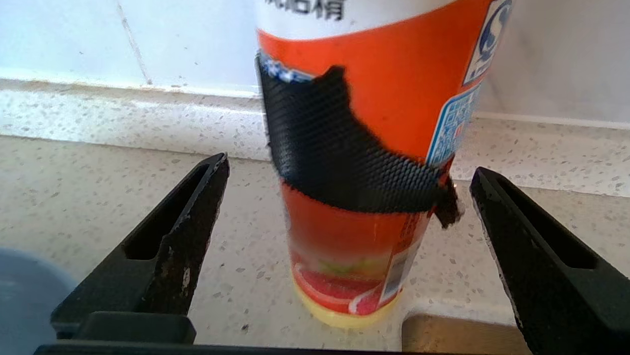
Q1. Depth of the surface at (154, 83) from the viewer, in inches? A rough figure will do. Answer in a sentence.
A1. In camera coordinates, the surface at (154, 83) has a depth of 9 inches.

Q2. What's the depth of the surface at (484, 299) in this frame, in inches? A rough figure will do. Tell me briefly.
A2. The surface at (484, 299) is at a depth of 6 inches.

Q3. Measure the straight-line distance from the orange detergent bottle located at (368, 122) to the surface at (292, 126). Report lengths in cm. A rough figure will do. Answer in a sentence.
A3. Between the orange detergent bottle located at (368, 122) and the surface at (292, 126), the distance is 2 centimetres.

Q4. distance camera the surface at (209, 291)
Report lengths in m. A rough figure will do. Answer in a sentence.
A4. The camera is separated from the surface at (209, 291) by 0.16 metres.

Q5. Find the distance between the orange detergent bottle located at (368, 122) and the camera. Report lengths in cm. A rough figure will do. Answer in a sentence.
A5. Seen from the camera, the orange detergent bottle located at (368, 122) lies at a depth of 6 centimetres.

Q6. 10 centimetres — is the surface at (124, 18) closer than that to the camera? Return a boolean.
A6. False

